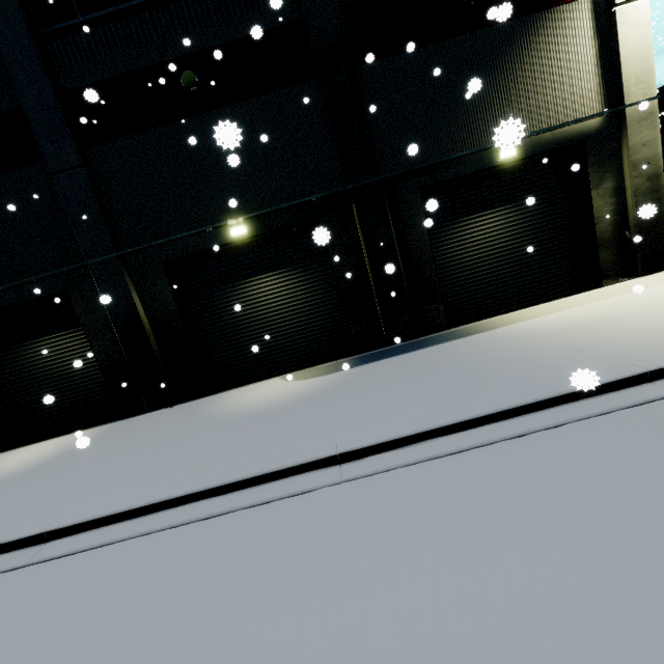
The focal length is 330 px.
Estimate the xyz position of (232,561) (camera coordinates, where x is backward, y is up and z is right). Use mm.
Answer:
(-4047, -2801, -1208)

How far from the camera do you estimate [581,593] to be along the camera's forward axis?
2.72 metres

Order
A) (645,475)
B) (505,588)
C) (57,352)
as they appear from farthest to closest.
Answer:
1. (57,352)
2. (645,475)
3. (505,588)

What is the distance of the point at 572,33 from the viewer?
9.13 m

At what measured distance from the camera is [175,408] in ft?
33.8

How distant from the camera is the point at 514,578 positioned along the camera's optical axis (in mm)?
2982

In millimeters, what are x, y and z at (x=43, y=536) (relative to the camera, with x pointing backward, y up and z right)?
(-5457, -3368, -4749)

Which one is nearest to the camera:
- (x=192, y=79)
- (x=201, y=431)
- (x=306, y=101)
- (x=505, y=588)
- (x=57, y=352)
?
(x=505, y=588)

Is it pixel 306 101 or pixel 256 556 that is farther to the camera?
pixel 306 101

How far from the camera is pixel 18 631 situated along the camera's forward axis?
394 cm

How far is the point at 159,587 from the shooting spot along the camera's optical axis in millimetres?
3994

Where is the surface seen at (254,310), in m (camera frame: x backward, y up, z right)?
(-10.70, 0.69, -2.49)

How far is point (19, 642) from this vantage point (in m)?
3.78

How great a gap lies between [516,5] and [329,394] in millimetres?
11536

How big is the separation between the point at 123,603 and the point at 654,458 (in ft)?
21.0

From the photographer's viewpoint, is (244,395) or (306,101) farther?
(244,395)

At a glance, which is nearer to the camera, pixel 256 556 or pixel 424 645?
pixel 424 645

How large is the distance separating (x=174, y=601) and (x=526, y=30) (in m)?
14.4

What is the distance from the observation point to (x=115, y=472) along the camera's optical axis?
692 centimetres

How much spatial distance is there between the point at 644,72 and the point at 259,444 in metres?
14.0

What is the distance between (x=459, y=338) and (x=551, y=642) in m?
7.38

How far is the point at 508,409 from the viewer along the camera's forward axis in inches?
205

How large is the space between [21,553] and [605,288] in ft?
48.9
